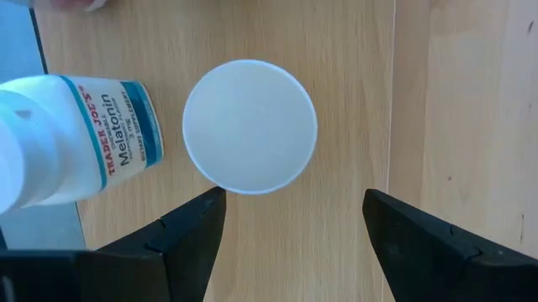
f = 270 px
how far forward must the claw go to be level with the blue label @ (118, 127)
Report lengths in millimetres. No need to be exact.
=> 24
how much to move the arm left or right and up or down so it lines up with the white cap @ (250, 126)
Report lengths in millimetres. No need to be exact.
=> left: 17, up: 31
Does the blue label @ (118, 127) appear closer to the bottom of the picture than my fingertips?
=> no
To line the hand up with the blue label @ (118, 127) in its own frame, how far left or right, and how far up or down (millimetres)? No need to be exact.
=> left: 80, up: 24
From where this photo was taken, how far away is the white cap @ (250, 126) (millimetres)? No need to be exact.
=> 97
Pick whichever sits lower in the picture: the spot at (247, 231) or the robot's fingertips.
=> the spot at (247, 231)
